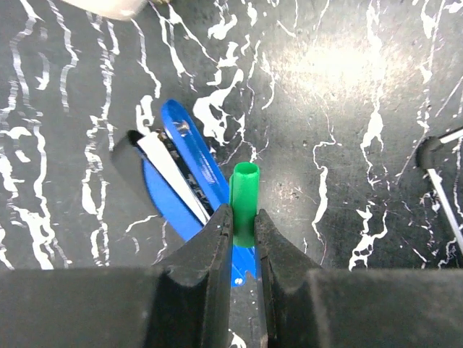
What's the green cap's width? Use millimetres. Just the number. 12
From this vantage point, how far off is the green cap? Use millimetres. Just the number. 127
